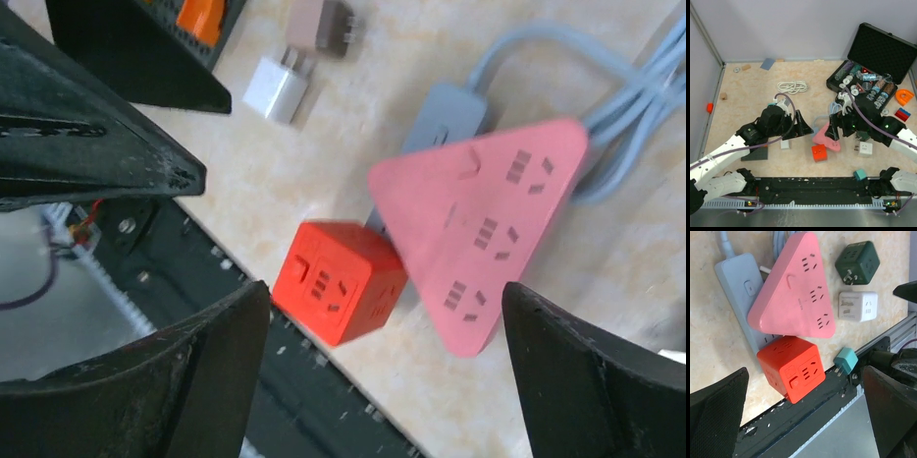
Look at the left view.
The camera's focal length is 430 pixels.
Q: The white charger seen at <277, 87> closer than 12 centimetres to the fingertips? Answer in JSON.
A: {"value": false}
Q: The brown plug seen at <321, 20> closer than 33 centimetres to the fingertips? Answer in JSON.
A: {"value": true}
